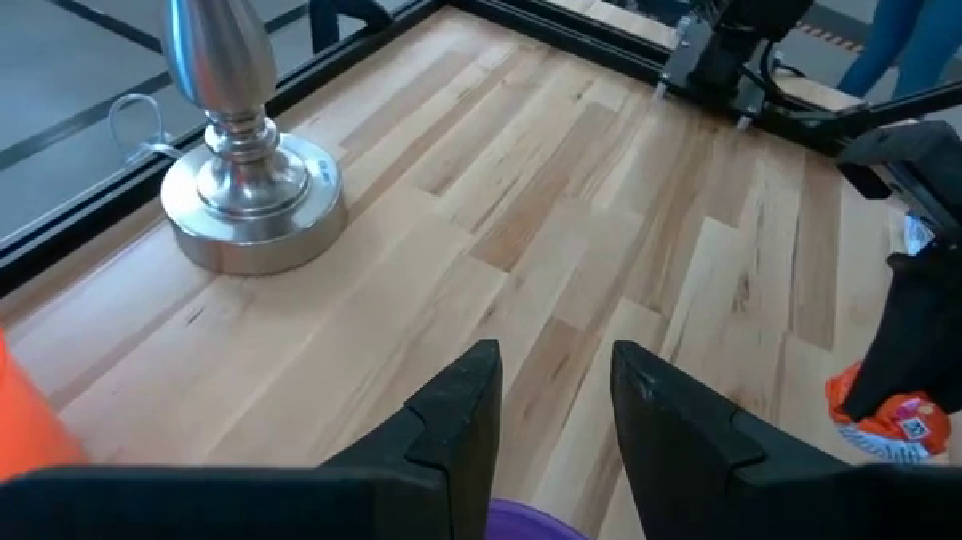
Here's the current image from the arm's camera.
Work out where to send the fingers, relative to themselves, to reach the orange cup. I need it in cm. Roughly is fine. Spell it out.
left: twenty-three centimetres, down: ten centimetres, forward: ten centimetres
